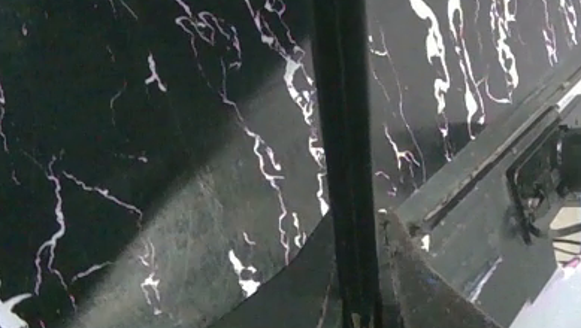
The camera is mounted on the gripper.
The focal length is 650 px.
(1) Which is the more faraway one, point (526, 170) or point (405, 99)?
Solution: Point (526, 170).
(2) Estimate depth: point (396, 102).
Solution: About 40.2 cm.
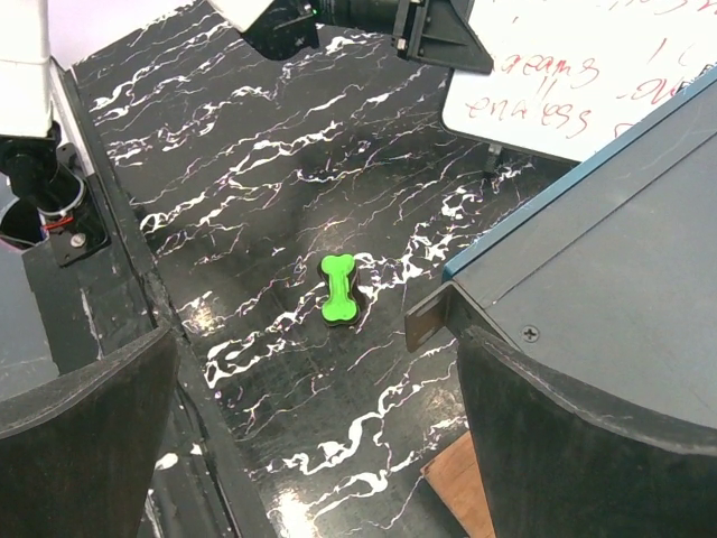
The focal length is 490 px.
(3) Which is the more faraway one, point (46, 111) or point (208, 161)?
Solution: Point (208, 161).
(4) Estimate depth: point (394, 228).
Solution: About 54.2 cm.
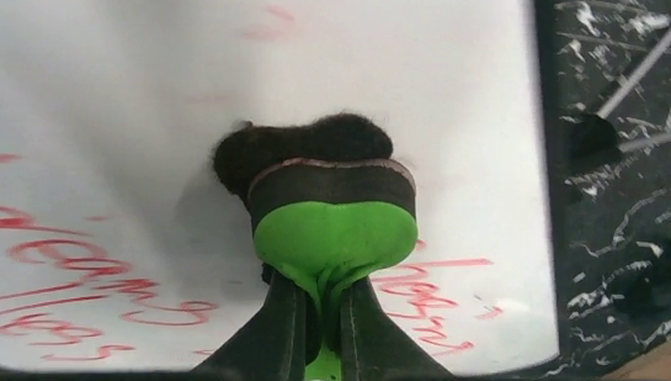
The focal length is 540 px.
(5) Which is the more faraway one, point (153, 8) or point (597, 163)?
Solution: Point (597, 163).
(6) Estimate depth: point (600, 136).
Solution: About 33.5 cm.
